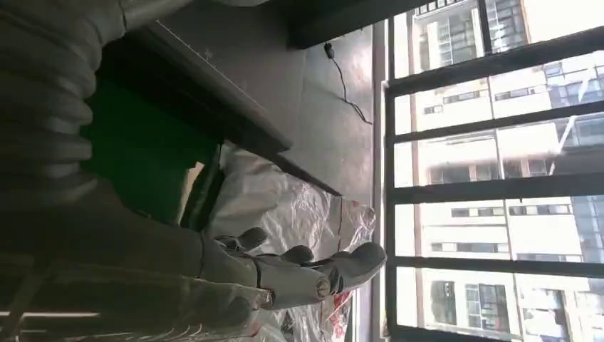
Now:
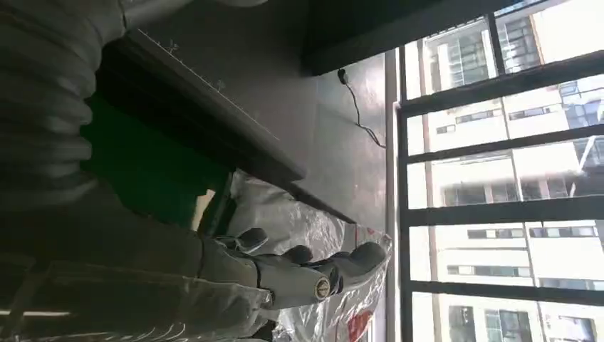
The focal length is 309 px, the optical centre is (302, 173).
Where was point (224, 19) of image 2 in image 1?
out of view
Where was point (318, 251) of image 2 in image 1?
[305, 220]
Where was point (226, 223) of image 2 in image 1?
[215, 194]
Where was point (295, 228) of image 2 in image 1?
[282, 198]
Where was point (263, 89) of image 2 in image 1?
[250, 61]
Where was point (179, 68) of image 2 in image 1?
[167, 36]
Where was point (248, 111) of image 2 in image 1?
[236, 82]
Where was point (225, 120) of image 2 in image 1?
[213, 90]
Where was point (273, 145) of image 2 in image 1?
[261, 116]
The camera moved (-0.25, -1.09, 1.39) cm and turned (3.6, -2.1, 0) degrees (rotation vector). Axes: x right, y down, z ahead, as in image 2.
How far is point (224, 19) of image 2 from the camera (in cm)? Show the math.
Same point in image 1: out of view, so can't triangulate
Estimated depth ≈ 27.9 cm
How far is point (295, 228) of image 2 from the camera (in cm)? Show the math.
Same point in image 1: (282, 198)
Lens distortion: small
Without the rotation = (282, 198) rotated by (-3.6, 2.1, 0) degrees = (293, 218)
Parallax in y = 218 - 228 = -10 px
Pixels from centre = 218 - 173 = 45 px
Depth = (focal length · move down - pixels from centre · move ahead) / parallax = (309 · (-1.09) - 45 · 1.39) / (-10) = (-336.81 - 62.55) / (-10) = -399.36 / (-10) = 39.9 cm
